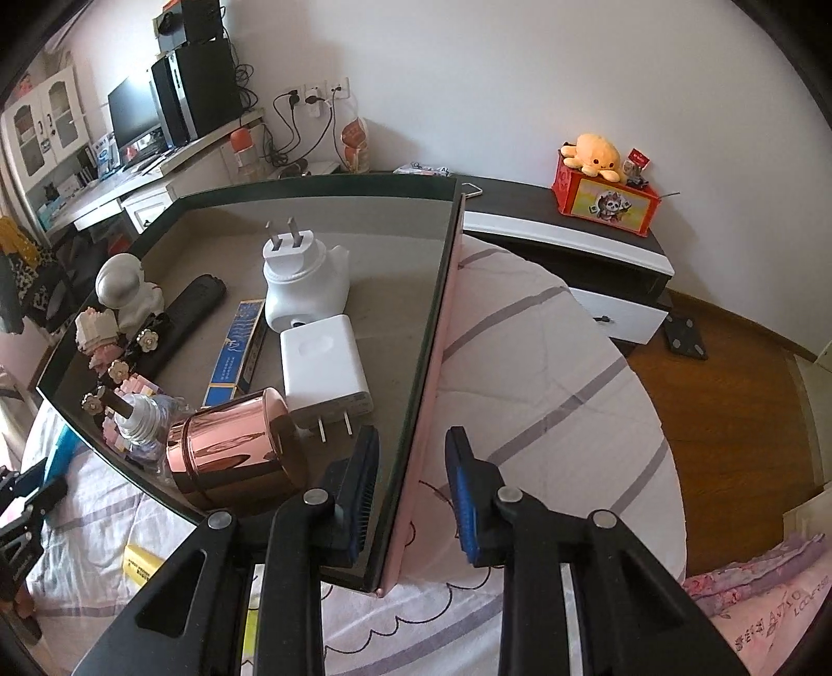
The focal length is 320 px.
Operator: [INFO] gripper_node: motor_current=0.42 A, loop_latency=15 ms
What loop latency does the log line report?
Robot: 15 ms
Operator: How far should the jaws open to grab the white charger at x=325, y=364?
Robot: I'd say 0.039m.
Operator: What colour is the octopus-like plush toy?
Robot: Orange-yellow
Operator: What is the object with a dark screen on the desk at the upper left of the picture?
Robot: A computer monitor
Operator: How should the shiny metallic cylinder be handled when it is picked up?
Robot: Grip it gently around its sides so that its smooth surface does not slip or become scratched.
